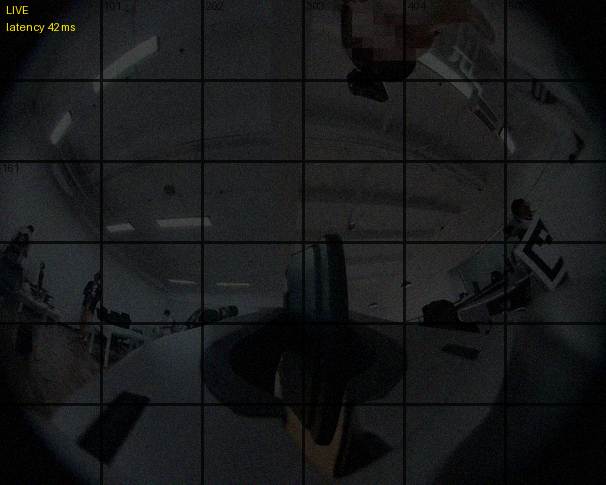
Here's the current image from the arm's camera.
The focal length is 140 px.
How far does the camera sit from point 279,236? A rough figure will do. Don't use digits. One hundred sixty-five centimetres
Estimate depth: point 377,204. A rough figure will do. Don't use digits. Three hundred fifteen centimetres
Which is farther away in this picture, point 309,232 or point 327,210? Point 309,232
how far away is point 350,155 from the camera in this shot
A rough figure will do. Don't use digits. Two hundred thirty-two centimetres
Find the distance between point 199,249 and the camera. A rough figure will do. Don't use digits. Four hundred thirty-two centimetres
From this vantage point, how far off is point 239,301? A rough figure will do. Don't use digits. Five hundred seventy-three centimetres
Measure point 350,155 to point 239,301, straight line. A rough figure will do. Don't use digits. Six hundred fifty-two centimetres
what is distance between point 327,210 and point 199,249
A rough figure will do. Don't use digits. Four hundred thirty-seven centimetres
